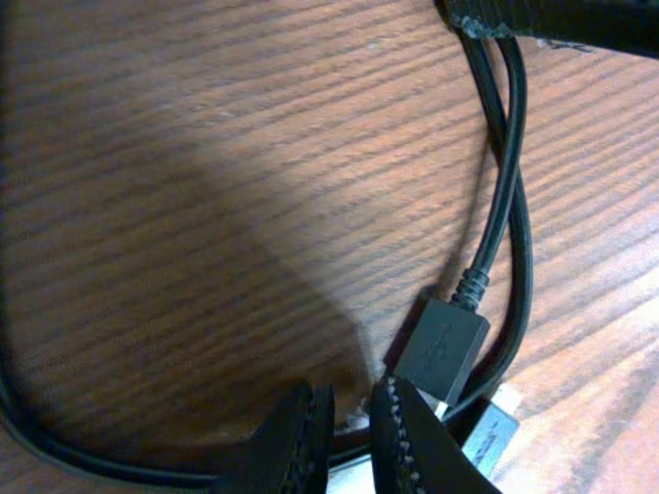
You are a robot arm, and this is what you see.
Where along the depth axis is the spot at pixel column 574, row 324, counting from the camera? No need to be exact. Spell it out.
one hundred twenty-three millimetres
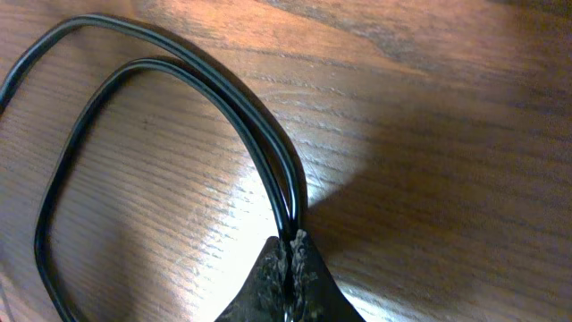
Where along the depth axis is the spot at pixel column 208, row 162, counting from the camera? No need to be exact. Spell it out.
one hundred six millimetres
